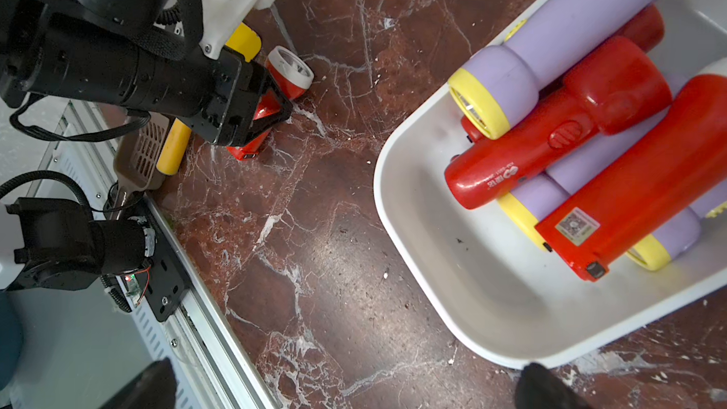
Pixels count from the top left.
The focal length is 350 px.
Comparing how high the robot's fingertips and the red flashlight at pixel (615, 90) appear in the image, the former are lower.
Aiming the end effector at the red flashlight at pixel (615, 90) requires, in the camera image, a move up.
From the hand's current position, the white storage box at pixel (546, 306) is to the right.
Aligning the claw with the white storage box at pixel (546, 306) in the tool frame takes 15 cm right and 10 cm down.
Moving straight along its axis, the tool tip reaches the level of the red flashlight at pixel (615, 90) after 12 cm.
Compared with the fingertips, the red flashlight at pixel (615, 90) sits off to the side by 14 cm right.
